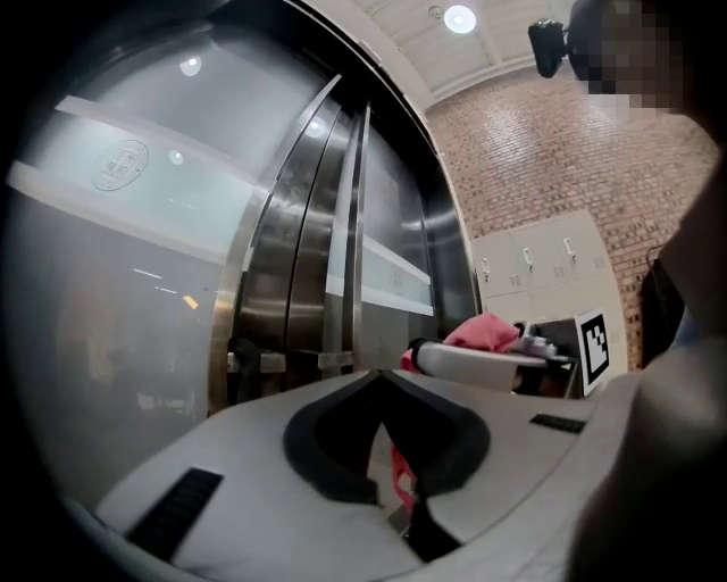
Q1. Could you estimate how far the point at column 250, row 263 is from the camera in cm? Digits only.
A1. 28.5

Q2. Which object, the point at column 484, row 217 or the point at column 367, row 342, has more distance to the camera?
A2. point at column 484, row 217

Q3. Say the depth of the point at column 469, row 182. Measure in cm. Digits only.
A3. 161.3

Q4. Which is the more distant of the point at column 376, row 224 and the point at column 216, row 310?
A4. point at column 376, row 224

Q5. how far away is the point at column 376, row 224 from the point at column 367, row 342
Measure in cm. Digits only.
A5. 46.2

